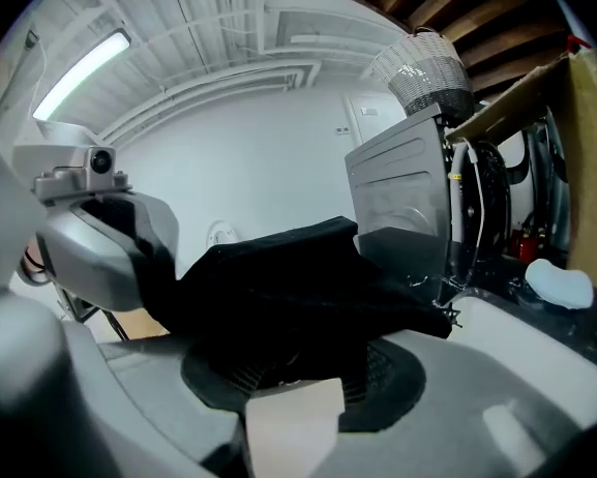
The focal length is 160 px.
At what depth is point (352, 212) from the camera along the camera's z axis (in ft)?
7.095

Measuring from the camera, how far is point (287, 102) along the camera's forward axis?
170.5cm

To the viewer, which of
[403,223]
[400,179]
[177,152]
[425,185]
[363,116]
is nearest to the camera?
[425,185]

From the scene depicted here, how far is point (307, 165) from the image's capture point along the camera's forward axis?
192.5cm

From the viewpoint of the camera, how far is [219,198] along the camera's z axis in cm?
181.1

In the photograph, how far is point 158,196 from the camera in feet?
5.412

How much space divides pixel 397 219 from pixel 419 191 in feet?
0.477

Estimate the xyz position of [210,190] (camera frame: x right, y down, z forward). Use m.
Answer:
(-1.094, -0.596, 1.766)

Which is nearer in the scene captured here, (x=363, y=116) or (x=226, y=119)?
(x=226, y=119)

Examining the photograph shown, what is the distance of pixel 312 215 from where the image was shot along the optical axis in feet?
6.793

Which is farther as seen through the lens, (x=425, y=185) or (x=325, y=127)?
(x=325, y=127)

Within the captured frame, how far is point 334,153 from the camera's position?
76.81 inches

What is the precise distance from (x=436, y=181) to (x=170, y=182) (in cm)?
249.6

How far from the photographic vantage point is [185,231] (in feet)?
5.804

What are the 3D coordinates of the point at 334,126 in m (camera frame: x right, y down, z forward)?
(0.497, -1.559, 1.872)

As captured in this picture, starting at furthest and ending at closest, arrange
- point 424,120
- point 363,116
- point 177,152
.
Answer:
1. point 363,116
2. point 177,152
3. point 424,120

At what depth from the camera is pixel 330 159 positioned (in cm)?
195.9

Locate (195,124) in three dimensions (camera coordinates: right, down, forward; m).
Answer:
(-1.359, -1.490, 1.562)

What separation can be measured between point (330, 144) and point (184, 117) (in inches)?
80.02

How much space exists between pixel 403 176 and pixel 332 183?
1.704 metres

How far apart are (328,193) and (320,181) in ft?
0.658

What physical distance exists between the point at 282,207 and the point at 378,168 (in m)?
1.541

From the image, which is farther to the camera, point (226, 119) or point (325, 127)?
point (325, 127)
